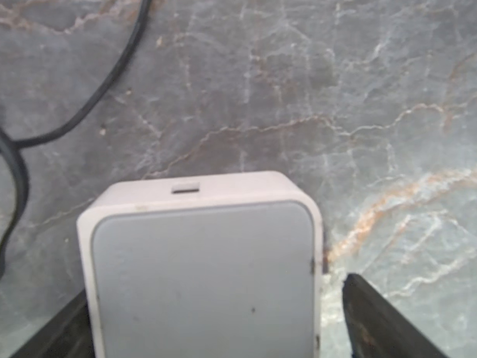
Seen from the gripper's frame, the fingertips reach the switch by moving 0.004 meters left, 0.022 meters up and 0.011 meters back.
